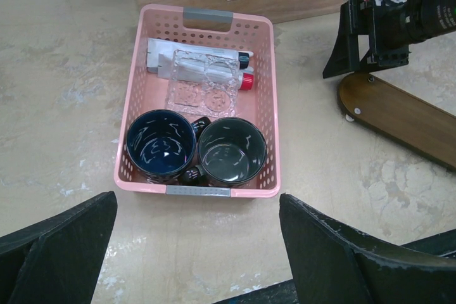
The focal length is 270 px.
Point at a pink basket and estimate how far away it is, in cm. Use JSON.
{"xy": [249, 36], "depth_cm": 46.6}
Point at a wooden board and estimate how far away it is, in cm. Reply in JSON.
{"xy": [435, 133], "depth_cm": 47.2}
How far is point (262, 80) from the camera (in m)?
0.449
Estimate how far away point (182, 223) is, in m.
0.403
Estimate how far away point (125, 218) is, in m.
0.397
